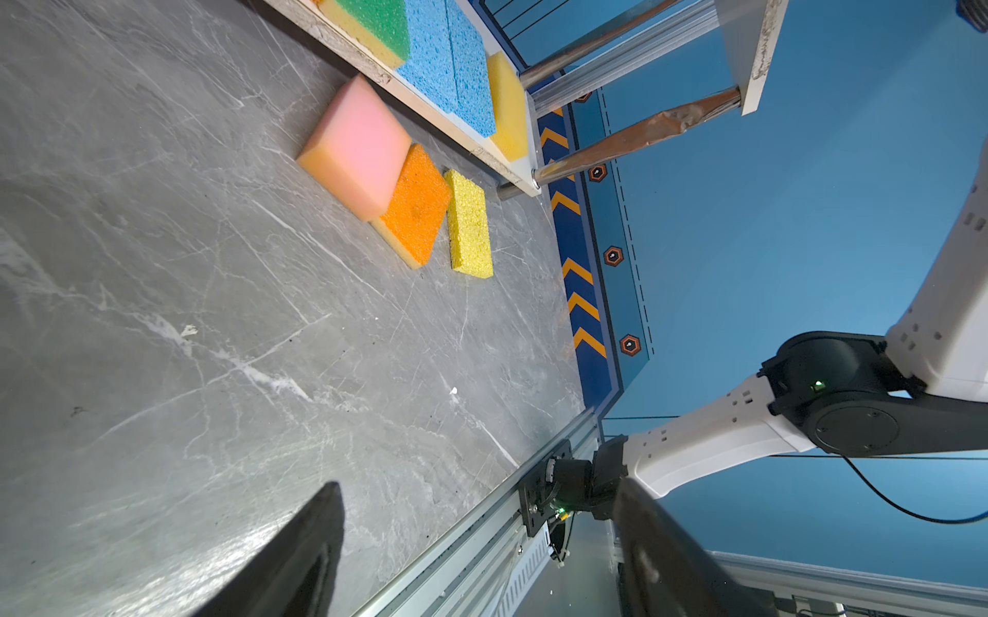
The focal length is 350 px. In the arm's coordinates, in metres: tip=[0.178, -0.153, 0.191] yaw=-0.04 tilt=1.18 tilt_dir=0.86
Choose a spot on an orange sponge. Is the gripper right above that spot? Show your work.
Orange sponge: pixel (417, 206)
Where the gripper would land: (191, 470)
Offset right in the picture ≈ 0.133 m
Offset up in the picture ≈ 0.224 m
Picture right, in the arm's axes = (cos(yaw), sin(yaw)) = (cos(-0.04), sin(-0.04)) = (0.999, -0.040)
Picture up, in the arm's axes = (-sin(yaw), cos(yaw)) = (0.040, 0.999)
Move = offset right × picture right + offset up × picture up = 0.133 × (0.999, -0.040) + 0.224 × (0.040, 0.999) = (0.142, 0.218) m
Goal = tip + move = (0.178, -0.153) + (0.142, 0.218) = (0.320, 0.065) m
Length of the move = √(0.142² + 0.218²) = 0.260 m
Lined up (within 0.02 m)? 0.260 ≥ 0.02, so no
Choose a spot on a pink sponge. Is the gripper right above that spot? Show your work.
Pink sponge: pixel (355, 147)
Where the gripper would land: (191, 470)
Offset right in the picture ≈ 0.049 m
Offset up in the picture ≈ 0.226 m
Picture right, in the arm's axes = (cos(yaw), sin(yaw)) = (cos(-0.04), sin(-0.04)) = (0.999, -0.040)
Picture up, in the arm's axes = (-sin(yaw), cos(yaw)) = (0.040, 0.999)
Move = offset right × picture right + offset up × picture up = 0.049 × (0.999, -0.040) + 0.226 × (0.040, 0.999) = (0.058, 0.224) m
Goal = tip + move = (0.178, -0.153) + (0.058, 0.224) = (0.236, 0.071) m
Length of the move = √(0.058² + 0.224²) = 0.231 m
Lined up (within 0.02 m)? 0.231 ≥ 0.02, so no
